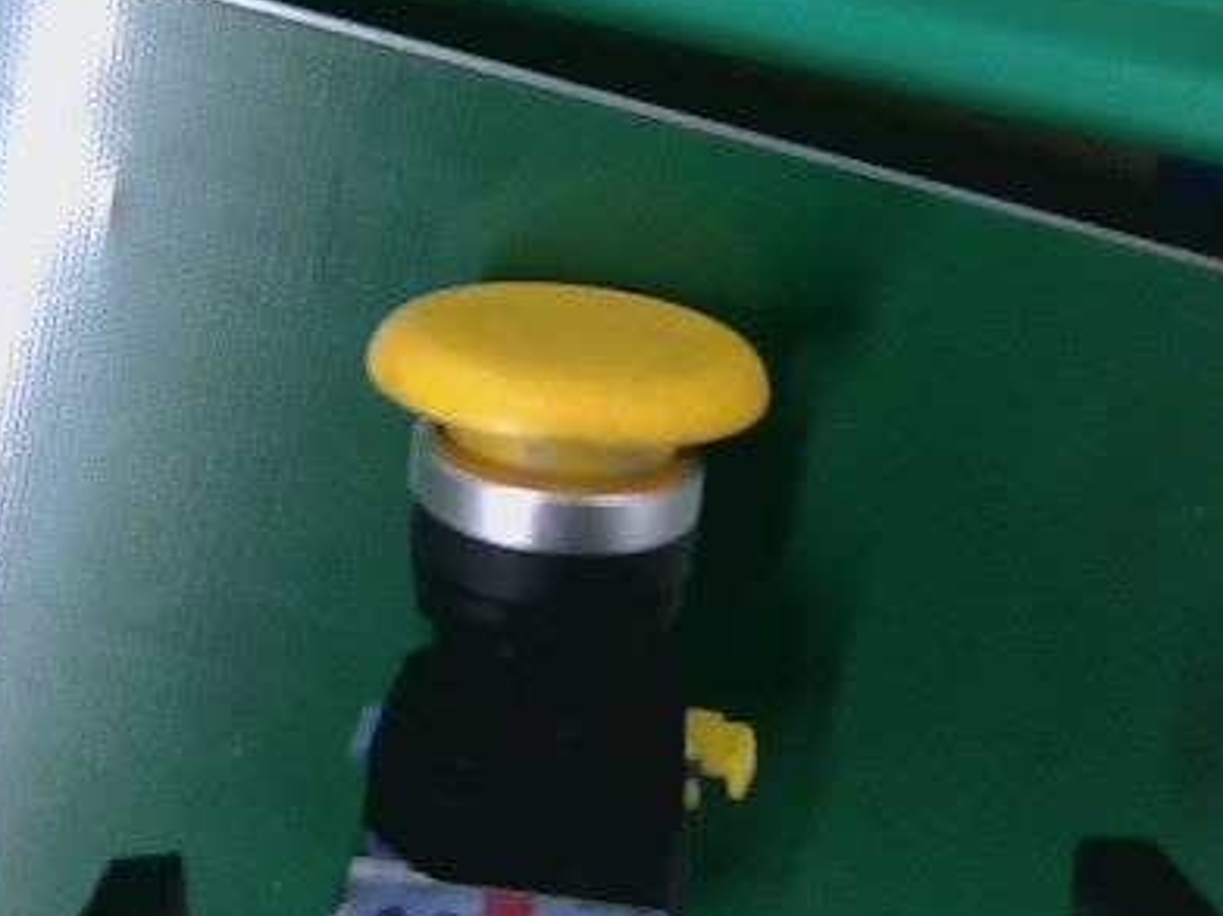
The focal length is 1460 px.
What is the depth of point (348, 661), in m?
0.169
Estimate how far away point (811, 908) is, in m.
0.168
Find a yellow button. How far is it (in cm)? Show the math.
Pixel: (552, 379)
Edge pixels: (376, 381), (767, 381)
Size in pixels = 767 - 376 = 391 px
Real size ≈ 3.8 cm
Distance from the camera = focal length · real size / size in pixels = 1460 · 3.8 / 391 = 14.2 cm
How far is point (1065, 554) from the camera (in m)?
0.157
